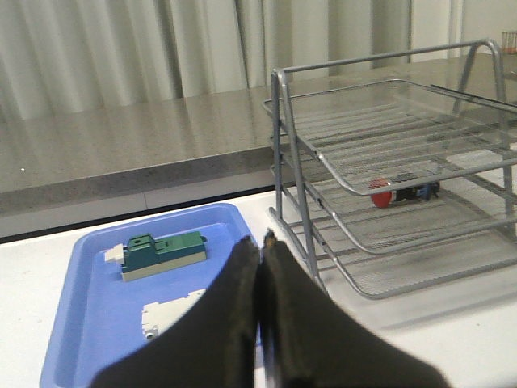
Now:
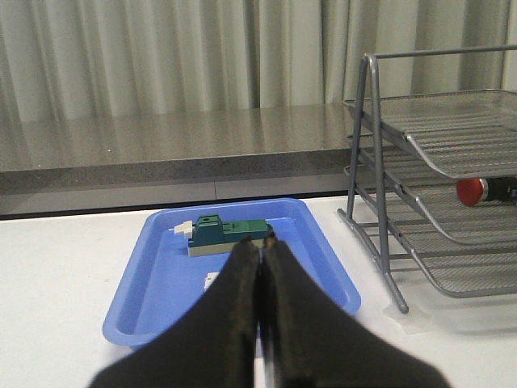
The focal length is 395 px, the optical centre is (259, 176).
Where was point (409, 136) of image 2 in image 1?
[321, 153]
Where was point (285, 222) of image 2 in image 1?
[220, 228]
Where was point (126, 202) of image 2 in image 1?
[50, 224]
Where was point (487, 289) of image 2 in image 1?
[400, 287]
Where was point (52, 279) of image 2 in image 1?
out of view
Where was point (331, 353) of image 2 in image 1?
on the gripper
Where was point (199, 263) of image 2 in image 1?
[136, 287]
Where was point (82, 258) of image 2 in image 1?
[9, 297]
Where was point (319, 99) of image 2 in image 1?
[243, 83]
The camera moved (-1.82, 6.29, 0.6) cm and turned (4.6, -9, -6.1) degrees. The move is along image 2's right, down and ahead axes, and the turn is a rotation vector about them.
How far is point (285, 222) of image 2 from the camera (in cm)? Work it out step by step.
Same point in image 1: (220, 228)
Lens distortion: small
Without the rotation = (220, 228) rotated by (-4.6, 9, 6.1) degrees = (275, 259)
Disparity in y = 259 − 222 = 37 px
Pixels from centre = 259 − 176 = 83 px
Depth = (focal length × move down − pixels from centre × move ahead) ÷ disparity = (395 × 6.29 − 83 × 0.6) ÷ 37 = (2484.55 − 49.8) ÷ 37 = 2434.75 ÷ 37 = 65.8 cm
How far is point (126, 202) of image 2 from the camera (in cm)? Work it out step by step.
Same point in image 1: (50, 224)
Lens distortion: small
Without the rotation = (50, 224) rotated by (-4.6, 9, 6.1) degrees = (117, 234)
Disparity in y = 234 − 202 = 32 px
Pixels from centre = 234 − 176 = 58 px
Depth = (focal length × move down − pixels from centre × move ahead) ÷ disparity = (395 × 6.29 − 58 × 0.6) ÷ 32 = (2484.55 − 34.8) ÷ 32 = 2449.75 ÷ 32 = 76.6 cm
